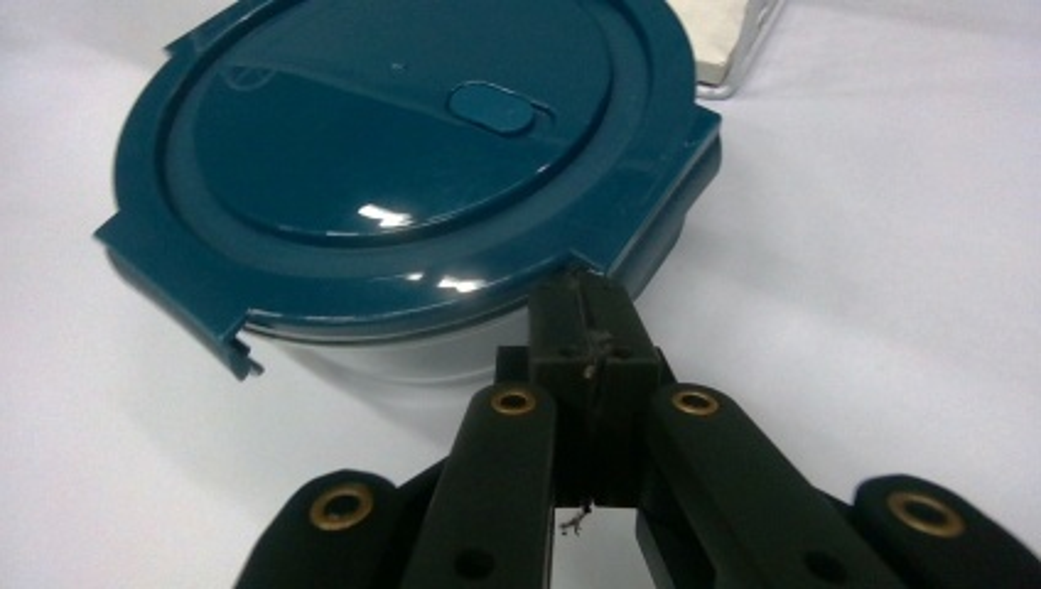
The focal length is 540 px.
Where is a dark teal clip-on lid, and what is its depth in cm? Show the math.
Location: (396, 153)
Edge pixels: (115, 216), (693, 93)
Apparent size = √((693 − 115)² + (216 − 93)²) = 591 px
Real size ≈ 14.7 cm
Distance from the camera = focal length × real size ÷ apparent size = 540 × 14.7 ÷ 591 = 13.4 cm
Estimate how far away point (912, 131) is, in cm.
20.0
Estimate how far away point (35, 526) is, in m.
0.15
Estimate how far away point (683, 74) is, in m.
0.13
